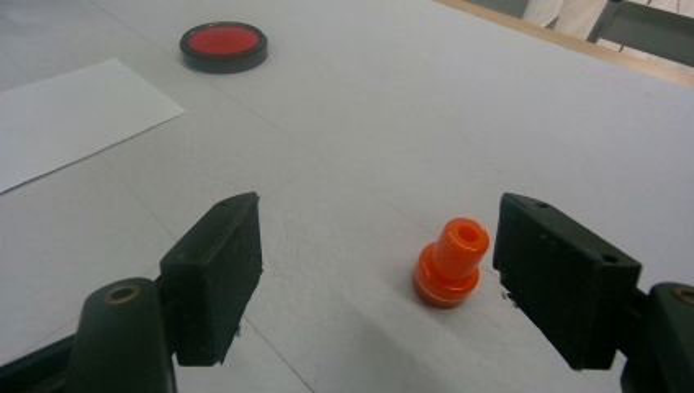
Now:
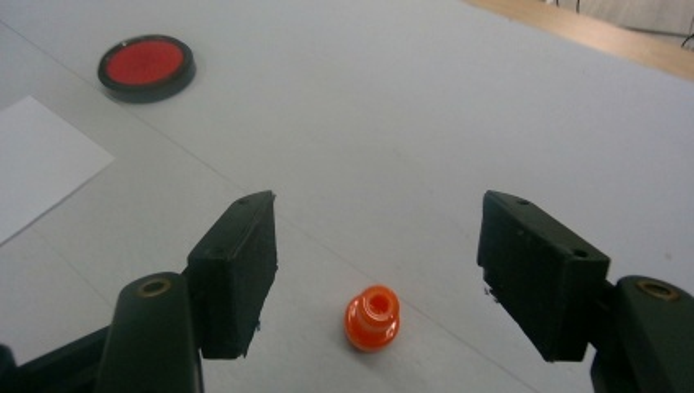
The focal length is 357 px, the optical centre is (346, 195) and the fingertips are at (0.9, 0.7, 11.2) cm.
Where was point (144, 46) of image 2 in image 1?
[226, 30]
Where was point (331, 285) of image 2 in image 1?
[398, 239]
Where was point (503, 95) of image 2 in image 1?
[567, 103]
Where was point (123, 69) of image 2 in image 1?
[203, 42]
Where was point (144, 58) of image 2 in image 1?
[224, 37]
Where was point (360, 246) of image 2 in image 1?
[428, 208]
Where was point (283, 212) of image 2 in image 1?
[347, 170]
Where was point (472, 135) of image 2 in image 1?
[537, 130]
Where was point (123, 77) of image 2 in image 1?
[202, 48]
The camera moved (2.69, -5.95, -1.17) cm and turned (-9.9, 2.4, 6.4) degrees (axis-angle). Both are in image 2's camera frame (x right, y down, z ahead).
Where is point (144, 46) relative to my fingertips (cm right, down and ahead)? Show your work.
In image 1: (226, 30)
Lens distortion: small
Corrected for the turn = (226, 30) rotated by (9.9, -2.4, -6.4) degrees = (172, -38)
Disparity in y = -38 - 46 = -84 px
Pixels from centre = -38 - 195 = -233 px
Depth = (focal length * move down - pixels from centre * move ahead) / disparity = (357 * (-5.95) - (-233) * (-1.17)) / (-84) = (-2124.15 - 272.61) / (-84) = -2396.76 / (-84) = 28.5 cm
Right of the camera: about -16.3 cm
Down from the camera: about -12.0 cm
From the fingertips = (right, down, depth) - fingertips = (-16.3, -12.0, 28.5) - (0.9, 0.7, 11.2) = (-17.2, -12.7, 17.3) cm
Would the fingertips close on that exact spot? no
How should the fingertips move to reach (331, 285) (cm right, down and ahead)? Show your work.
In image 1: (398, 239)
Lens distortion: small
Corrected for the turn = (398, 239) rotated by (9.9, -2.4, -6.4) degrees = (384, 172)
Disparity in y = 172 - 285 = -113 px
Pixels from centre = 172 - 195 = -23 px
Depth = (focal length * move down - pixels from centre * move ahead) / disparity = (357 * (-5.95) - (-23) * (-1.17)) / (-113) = (-2124.15 - 26.91) / (-113) = -2151.06 / (-113) = 19.0 cm
Right of the camera = (x - centre x) * depth / focal length = (331 - 346) * 19.0 / 357 = -0.8 cm
Down from the camera = (y - centre y) * depth / focal length = (285 - 195) * 19.0 / 357 = 4.8 cm
From the fingertips = (right, down, depth) - fingertips = (-0.8, 4.8, 19.0) - (0.9, 0.7, 11.2) = (-1.7, 4.1, 7.8) cm
Would the fingertips close on that exact spot? no
